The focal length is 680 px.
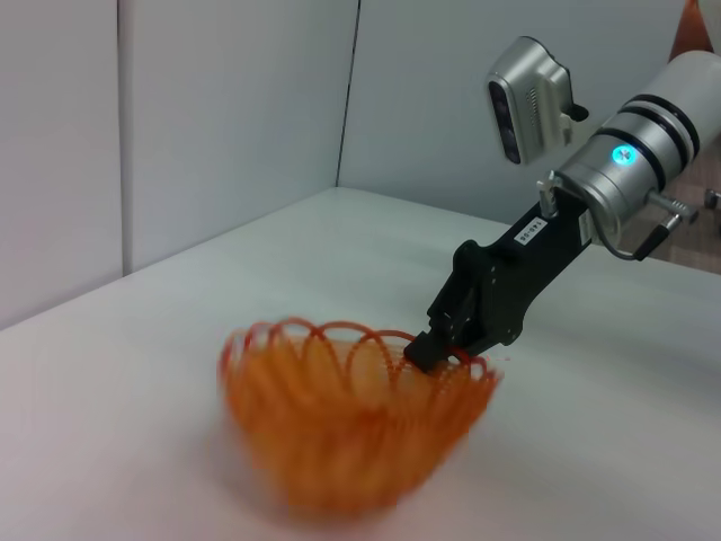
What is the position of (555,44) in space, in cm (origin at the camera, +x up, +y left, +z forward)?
(25.7, -22.7, 77.5)

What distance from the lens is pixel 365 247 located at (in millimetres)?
699

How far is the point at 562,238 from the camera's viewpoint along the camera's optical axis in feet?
1.233

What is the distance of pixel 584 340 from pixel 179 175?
0.365m

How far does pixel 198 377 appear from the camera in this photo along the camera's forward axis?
434 millimetres

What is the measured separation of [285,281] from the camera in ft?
1.945

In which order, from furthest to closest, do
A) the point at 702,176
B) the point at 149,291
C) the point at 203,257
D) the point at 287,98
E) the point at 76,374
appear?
the point at 702,176 > the point at 287,98 > the point at 203,257 > the point at 149,291 > the point at 76,374

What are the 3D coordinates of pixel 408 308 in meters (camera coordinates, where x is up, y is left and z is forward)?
(-0.029, -0.046, 0.572)

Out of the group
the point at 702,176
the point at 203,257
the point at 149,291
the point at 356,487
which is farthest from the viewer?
the point at 702,176

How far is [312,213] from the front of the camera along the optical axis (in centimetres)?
78.5

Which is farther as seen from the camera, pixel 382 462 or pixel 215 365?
pixel 215 365

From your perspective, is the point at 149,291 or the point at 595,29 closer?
the point at 149,291

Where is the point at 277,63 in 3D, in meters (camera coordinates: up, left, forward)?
(0.211, 0.076, 0.691)

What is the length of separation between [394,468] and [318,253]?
1.140 ft

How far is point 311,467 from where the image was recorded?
1.118 ft

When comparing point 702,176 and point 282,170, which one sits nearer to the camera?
point 282,170

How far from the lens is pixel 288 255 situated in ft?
2.138

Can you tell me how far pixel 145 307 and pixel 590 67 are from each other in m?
0.557

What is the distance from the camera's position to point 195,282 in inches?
22.33

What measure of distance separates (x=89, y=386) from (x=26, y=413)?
0.040 metres

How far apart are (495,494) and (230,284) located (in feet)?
0.960

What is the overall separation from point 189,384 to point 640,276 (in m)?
0.500

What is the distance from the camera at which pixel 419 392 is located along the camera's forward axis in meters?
0.384
